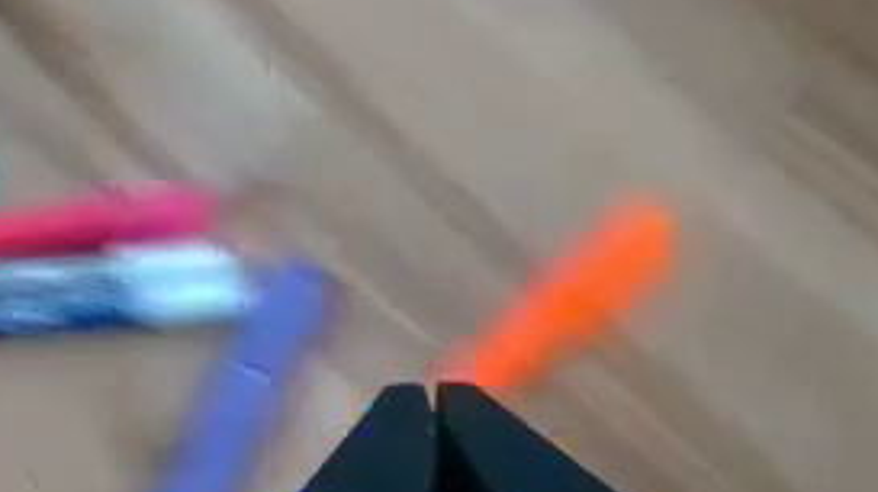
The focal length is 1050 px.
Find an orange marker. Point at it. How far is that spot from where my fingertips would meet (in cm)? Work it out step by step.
Where the fingertips would meet: at (439, 426), depth ≈ 10.9 cm
Orange marker: at (567, 297), depth ≈ 23.5 cm
Forward = object depth − fingertip depth = 23.5 − 10.9 = 12.6 cm
Right of the fingertips ≈ 4.1 cm
Down from the fingertips ≈ -0.7 cm
Total distance = √(forward² + right² + down²) = √(12.6² + 4.1² + (-0.7)²) = 13.3 cm
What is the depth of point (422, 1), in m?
0.270
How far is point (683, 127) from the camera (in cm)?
24.5
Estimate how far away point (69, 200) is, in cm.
28.3
